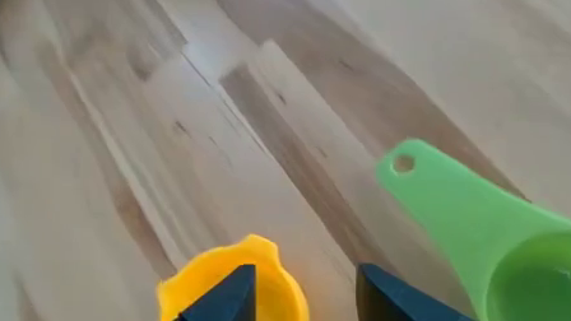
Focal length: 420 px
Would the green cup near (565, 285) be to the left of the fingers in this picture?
no
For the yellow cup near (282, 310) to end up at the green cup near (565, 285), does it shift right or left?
right
